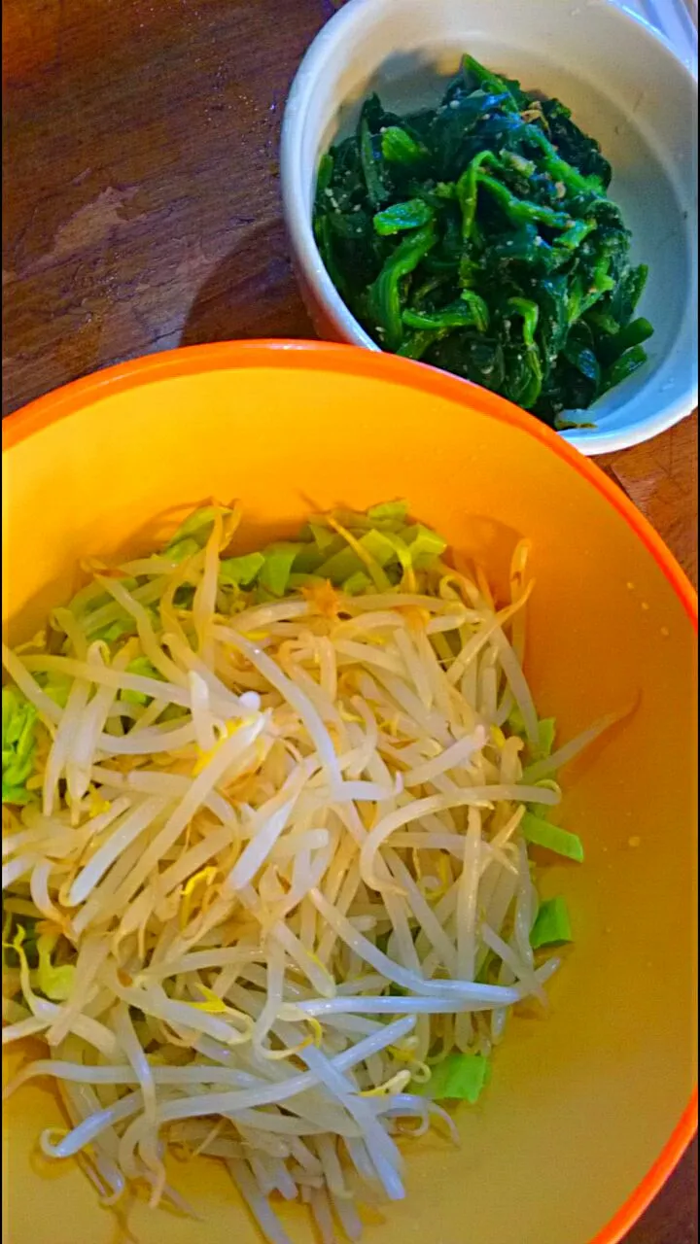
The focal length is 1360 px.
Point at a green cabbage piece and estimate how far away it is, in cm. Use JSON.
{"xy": [457, 1079], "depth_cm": 31.0}
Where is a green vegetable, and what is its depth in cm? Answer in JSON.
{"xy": [485, 243], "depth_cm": 33.7}
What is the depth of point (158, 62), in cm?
36.4
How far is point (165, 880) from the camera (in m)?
0.29
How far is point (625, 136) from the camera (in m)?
0.37
